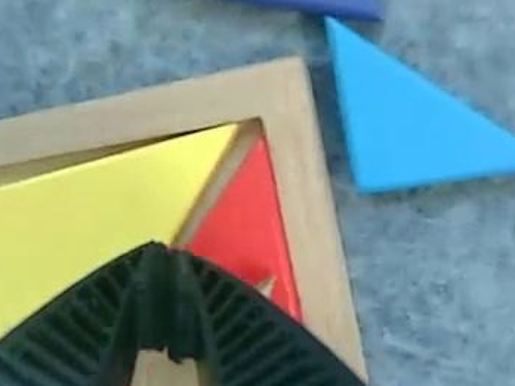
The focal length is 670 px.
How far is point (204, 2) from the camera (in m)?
0.138
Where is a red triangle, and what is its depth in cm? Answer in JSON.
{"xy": [241, 237], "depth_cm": 13.1}
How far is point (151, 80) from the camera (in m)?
0.143
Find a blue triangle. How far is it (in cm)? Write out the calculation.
Pixel: (412, 136)
Edges: (374, 191), (441, 88)
Apparent size = √((441 − 374)² + (191 − 88)²) = 123 px
Physical size ≈ 2.2 cm
Distance from the camera = focal length × physical size / apparent size = 670 × 2.2 / 123 = 12.0 cm
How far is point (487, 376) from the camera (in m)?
0.131
